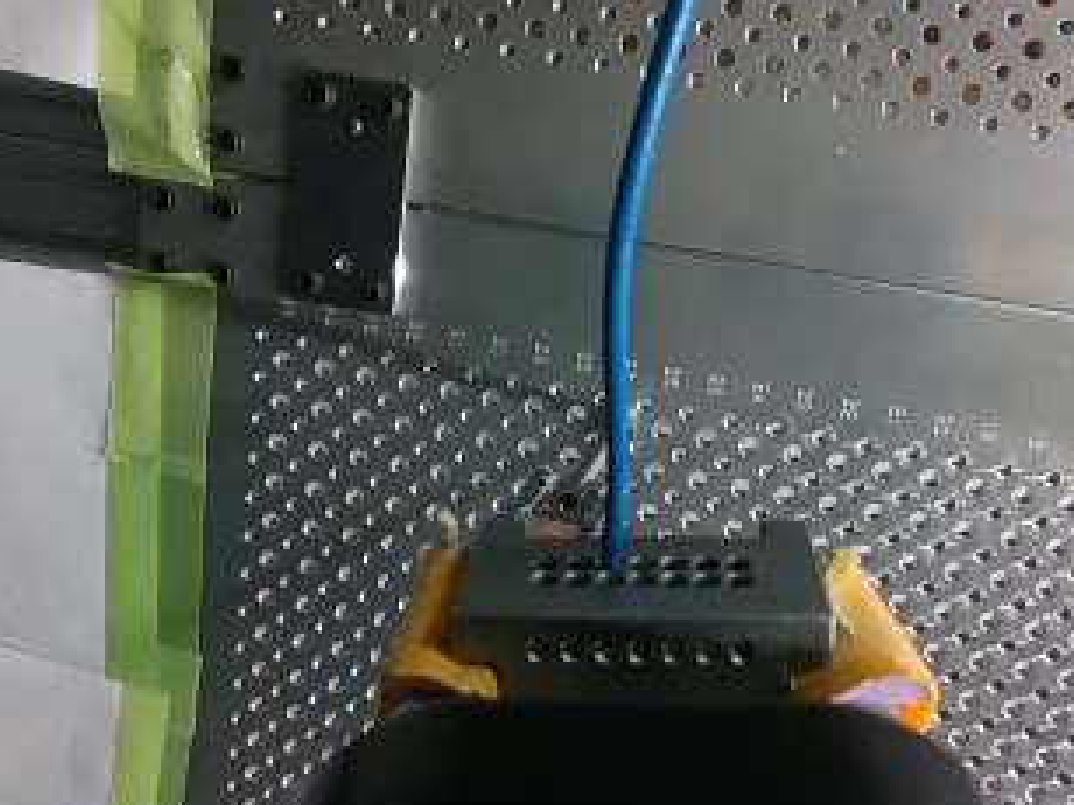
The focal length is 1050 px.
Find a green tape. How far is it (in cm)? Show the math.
Location: (152, 155)
Opposite edges: (99, 87), (208, 87)
Size in the image = 208 − 99 = 109 px
True size ≈ 4.8 cm
Depth = focal length × true size ÷ size in the image = 1050 × 4.8 ÷ 109 = 46.2 cm
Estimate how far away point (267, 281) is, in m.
0.48
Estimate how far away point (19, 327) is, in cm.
50.8
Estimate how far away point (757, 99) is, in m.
0.44
